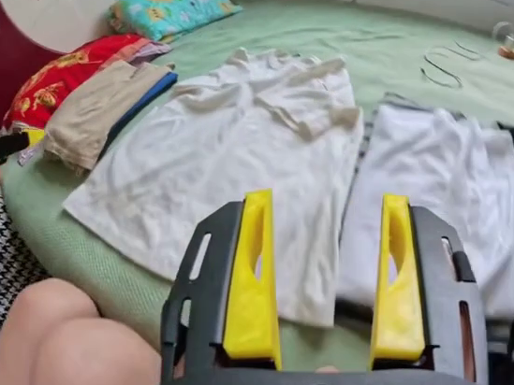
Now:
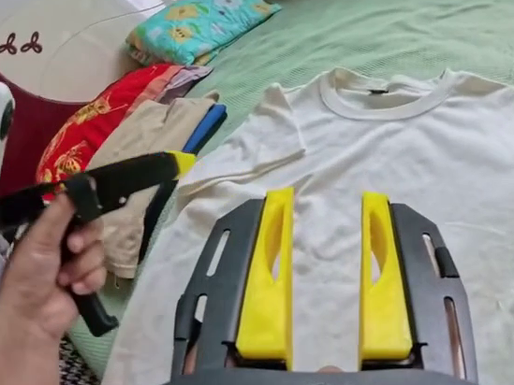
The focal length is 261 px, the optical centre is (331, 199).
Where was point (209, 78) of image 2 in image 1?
[169, 54]
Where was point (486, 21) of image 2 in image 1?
[388, 47]
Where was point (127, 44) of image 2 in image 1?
[110, 12]
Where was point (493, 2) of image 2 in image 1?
[408, 34]
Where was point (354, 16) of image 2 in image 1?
[291, 28]
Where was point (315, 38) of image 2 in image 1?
[256, 40]
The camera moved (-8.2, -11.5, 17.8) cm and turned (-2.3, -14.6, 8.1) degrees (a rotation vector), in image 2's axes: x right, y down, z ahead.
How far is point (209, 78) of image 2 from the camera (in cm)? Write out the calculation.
Match in image 1: (169, 54)
Lens distortion: too large to triangulate
Depth by eye: about 60.2 cm
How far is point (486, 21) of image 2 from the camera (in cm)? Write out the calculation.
Match in image 1: (388, 47)
Lens distortion: too large to triangulate
Depth by eye: about 46.9 cm
